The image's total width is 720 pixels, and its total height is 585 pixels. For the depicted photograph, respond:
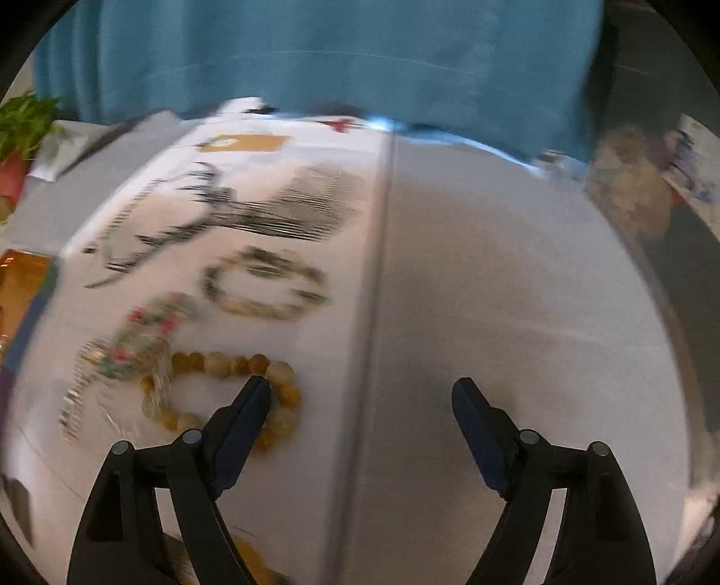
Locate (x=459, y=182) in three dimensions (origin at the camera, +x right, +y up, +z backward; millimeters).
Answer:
(106, 131, -266)

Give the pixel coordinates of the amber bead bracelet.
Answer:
(234,392)

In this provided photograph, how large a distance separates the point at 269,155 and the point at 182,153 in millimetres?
136

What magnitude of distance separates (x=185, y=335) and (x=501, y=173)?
15.19 inches

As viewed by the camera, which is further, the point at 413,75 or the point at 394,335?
the point at 413,75

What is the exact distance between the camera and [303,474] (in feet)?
0.327

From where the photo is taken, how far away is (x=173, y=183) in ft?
0.720

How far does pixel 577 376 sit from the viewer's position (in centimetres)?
13.9

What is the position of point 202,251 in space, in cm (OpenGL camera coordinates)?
(-11.0, 3.6, -16.7)

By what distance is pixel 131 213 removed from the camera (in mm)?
188

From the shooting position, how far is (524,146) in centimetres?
33.4

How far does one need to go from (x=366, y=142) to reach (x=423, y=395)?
0.998 ft

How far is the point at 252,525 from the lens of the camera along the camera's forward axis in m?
0.082

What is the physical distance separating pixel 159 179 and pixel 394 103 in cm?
31.6

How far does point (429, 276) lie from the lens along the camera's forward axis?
0.573 ft

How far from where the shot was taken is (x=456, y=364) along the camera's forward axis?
13.9cm

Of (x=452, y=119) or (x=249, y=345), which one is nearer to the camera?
(x=249, y=345)

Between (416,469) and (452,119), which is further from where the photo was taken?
(452,119)
